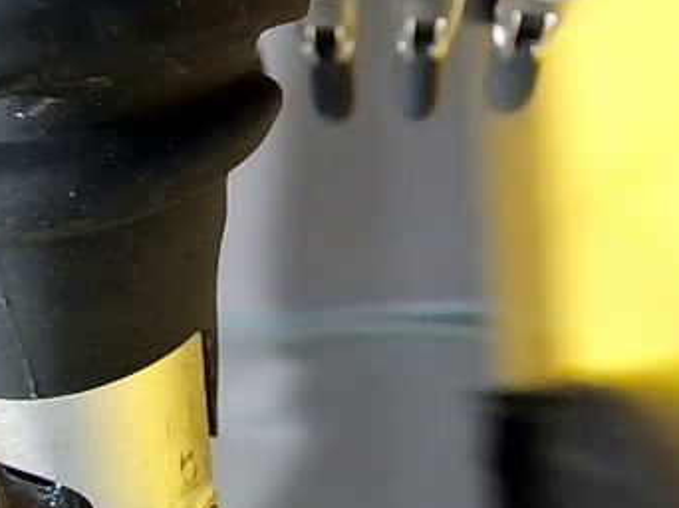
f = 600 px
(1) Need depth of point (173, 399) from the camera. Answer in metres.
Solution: 0.088m.
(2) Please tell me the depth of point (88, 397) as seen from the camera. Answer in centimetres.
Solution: 8.1cm.
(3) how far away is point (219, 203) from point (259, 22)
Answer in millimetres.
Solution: 23mm.
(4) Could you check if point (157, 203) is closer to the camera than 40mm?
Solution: No.
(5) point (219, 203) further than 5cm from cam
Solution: Yes.
